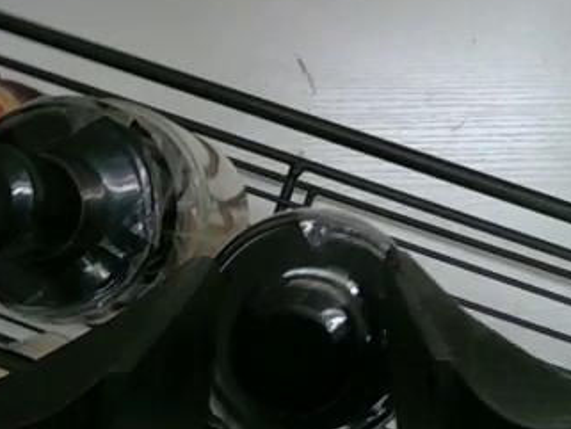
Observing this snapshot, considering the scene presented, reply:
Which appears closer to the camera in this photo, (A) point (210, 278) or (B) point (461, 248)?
(A) point (210, 278)

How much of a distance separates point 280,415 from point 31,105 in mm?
99

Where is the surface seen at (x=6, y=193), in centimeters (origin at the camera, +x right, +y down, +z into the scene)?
(-5.6, -0.4, 14.3)

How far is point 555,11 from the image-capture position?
16.14 inches

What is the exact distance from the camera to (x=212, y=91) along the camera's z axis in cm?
18.0

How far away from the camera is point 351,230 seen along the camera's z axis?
157 millimetres

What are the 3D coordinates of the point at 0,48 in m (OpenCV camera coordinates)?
(-0.178, -0.104, 0.444)

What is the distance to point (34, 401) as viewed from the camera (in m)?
0.080

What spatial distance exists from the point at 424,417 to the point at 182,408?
0.147 feet

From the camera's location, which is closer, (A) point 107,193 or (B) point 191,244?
(A) point 107,193

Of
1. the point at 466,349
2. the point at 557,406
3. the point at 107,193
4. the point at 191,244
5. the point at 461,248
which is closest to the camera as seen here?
the point at 557,406

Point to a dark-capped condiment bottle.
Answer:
(301, 331)

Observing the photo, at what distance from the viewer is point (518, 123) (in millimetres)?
410

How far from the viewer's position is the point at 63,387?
0.289 feet

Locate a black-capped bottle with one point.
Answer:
(47, 212)

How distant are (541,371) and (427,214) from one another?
1.094 feet

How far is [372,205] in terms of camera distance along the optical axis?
16.26 inches

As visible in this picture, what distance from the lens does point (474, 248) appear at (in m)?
0.410

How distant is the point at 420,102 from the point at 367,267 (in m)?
0.284
